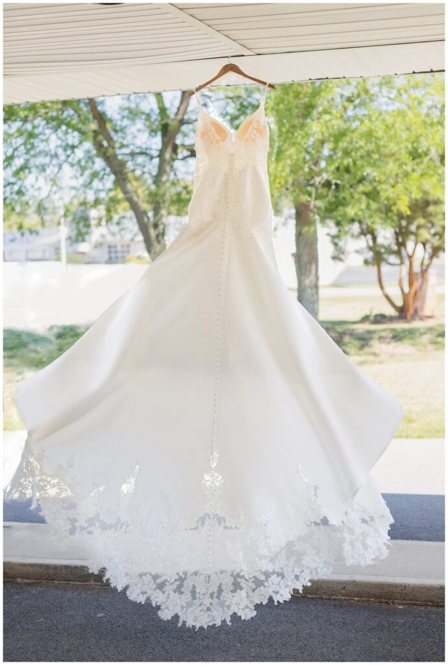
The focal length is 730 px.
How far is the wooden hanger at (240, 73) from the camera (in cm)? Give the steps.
Endpoints: (193, 90), (275, 86)
Physical size ≈ 32.4 cm
Size in the image = √((275 − 193)² + (90 − 86)²) = 82 px
Depth = focal length × physical size / size in the image = 730 × 32.4 / 82 = 288.4 cm
